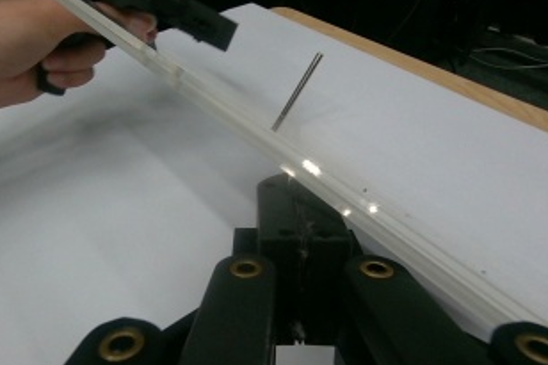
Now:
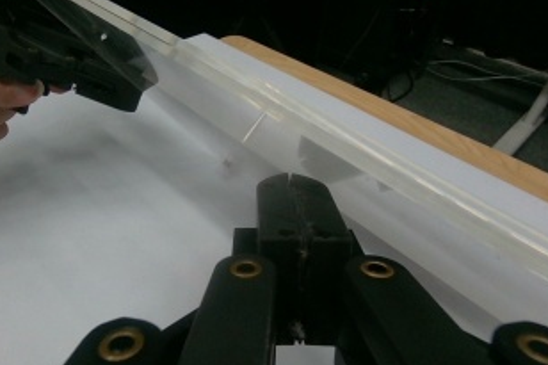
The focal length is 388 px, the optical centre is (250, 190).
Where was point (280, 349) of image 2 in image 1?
hidden
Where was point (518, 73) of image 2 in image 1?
out of view
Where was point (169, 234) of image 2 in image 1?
[228, 181]
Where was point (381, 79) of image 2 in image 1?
hidden
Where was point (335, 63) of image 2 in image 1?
hidden
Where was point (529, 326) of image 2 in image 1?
on the gripper
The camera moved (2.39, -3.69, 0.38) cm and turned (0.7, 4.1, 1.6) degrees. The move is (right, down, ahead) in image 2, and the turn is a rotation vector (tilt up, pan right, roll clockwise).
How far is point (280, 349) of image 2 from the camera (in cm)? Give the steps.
Same point in image 1: hidden, so can't triangulate
Depth ≈ 24.3 cm
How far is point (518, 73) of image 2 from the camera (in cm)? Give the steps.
Same point in image 1: out of view, so can't triangulate
Depth ≈ 178.3 cm
